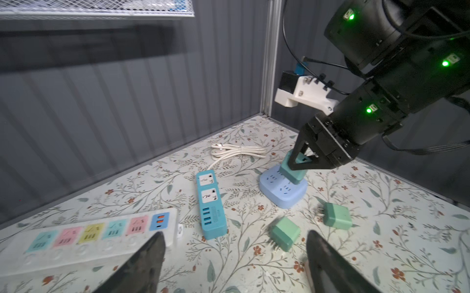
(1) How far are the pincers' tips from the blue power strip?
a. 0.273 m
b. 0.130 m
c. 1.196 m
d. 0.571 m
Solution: a
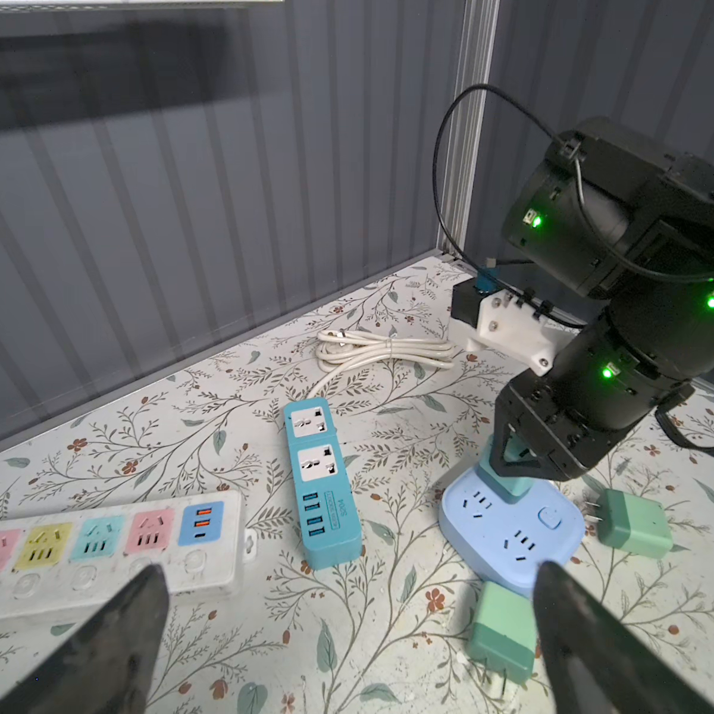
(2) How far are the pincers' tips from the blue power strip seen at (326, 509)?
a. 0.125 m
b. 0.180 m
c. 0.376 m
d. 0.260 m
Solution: d
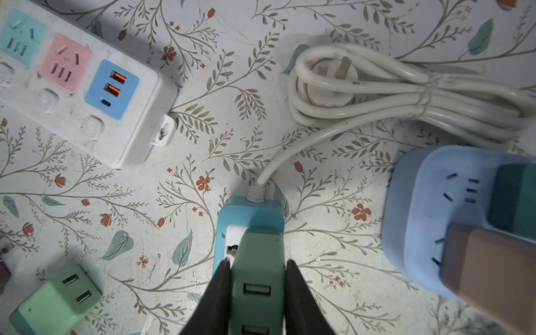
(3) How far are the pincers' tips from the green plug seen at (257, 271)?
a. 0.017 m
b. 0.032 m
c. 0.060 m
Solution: a
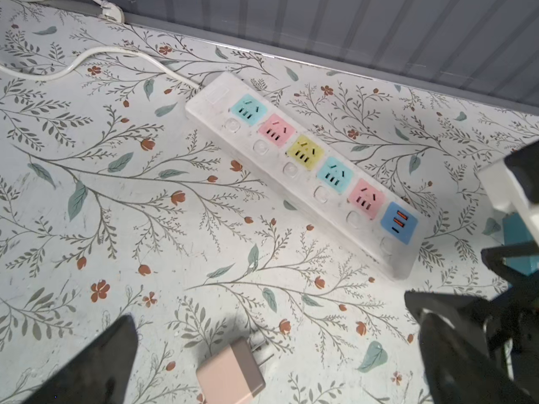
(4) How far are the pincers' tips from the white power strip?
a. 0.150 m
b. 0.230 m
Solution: b
